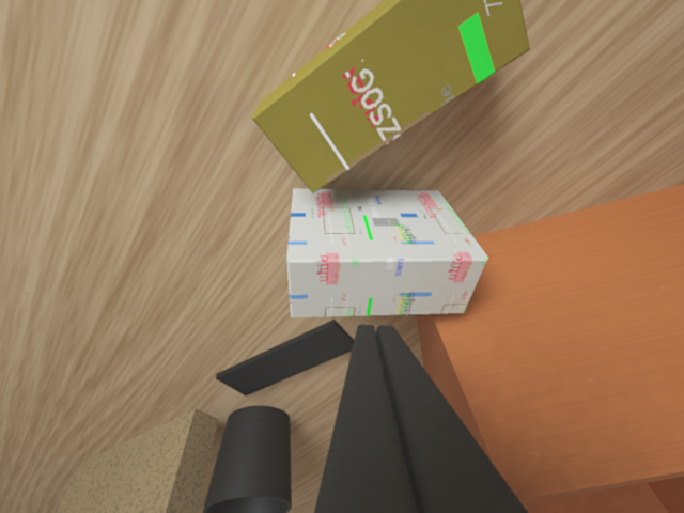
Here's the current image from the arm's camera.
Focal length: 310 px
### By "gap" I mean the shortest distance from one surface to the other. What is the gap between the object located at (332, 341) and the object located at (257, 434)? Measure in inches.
1.0

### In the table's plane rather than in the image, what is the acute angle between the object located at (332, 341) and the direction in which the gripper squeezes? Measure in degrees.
32

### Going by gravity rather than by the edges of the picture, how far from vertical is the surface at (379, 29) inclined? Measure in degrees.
90

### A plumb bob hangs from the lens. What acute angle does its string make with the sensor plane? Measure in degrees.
52

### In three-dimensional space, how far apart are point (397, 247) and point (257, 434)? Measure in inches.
9.0

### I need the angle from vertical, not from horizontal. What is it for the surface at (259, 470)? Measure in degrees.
4

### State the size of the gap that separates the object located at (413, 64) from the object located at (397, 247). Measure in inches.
0.4

